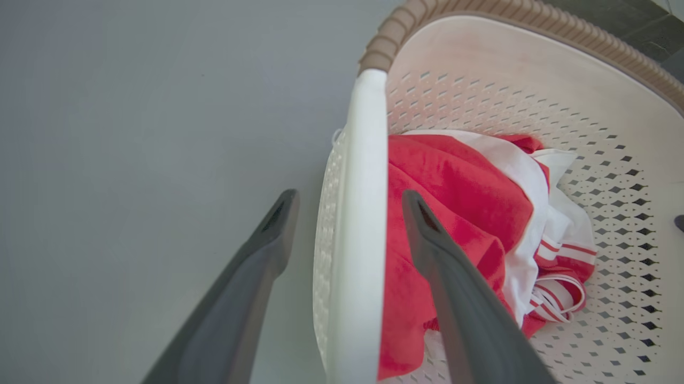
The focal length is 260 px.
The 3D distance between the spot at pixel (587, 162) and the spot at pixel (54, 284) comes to 0.42 m.
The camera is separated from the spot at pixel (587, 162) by 0.22 m.
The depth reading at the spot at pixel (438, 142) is 0.17 m.
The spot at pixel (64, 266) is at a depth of 0.16 m.
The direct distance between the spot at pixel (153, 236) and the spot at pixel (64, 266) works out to 0.06 m.
